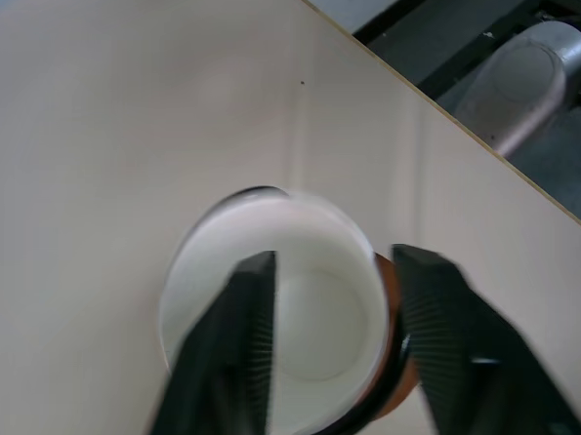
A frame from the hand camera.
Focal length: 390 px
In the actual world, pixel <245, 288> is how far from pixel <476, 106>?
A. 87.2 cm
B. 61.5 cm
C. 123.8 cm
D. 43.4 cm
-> D
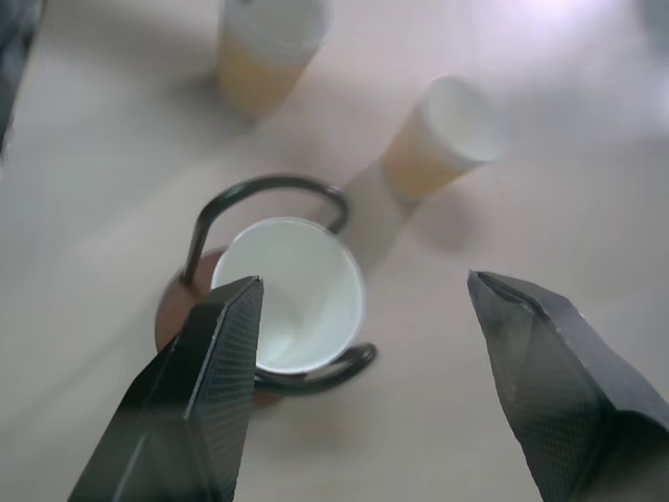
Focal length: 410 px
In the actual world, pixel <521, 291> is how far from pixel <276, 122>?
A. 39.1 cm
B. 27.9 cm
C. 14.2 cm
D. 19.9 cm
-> B
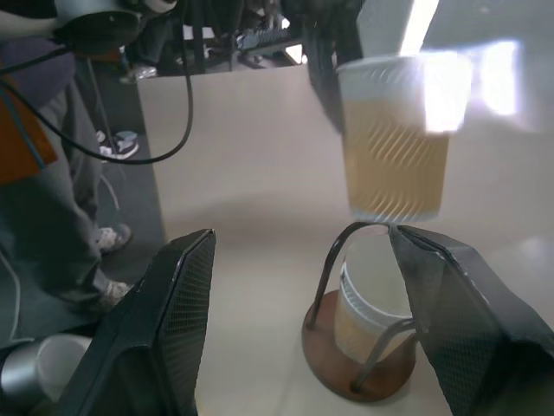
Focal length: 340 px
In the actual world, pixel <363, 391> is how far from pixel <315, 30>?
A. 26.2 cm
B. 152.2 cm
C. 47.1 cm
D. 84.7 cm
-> A
